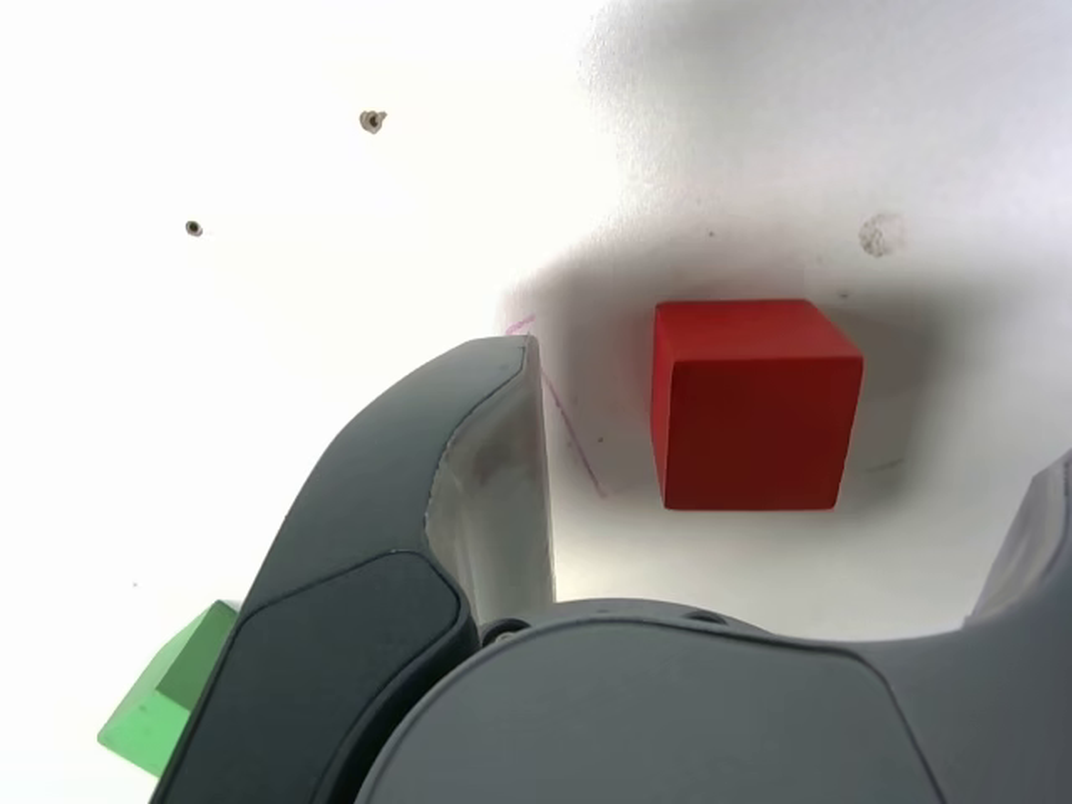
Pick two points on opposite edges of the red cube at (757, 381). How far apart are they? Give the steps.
True size ≈ 5.3 cm
Endpoints: (757, 300), (757, 510)
Size in the image = 510 - 300 = 210 px
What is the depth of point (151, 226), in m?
0.17
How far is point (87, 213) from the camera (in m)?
0.17
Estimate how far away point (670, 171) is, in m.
0.16
